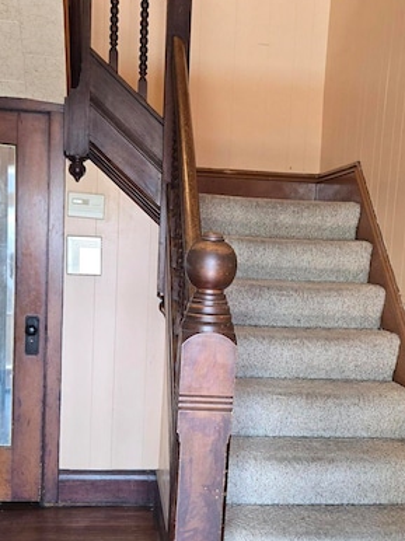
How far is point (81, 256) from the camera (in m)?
4.090
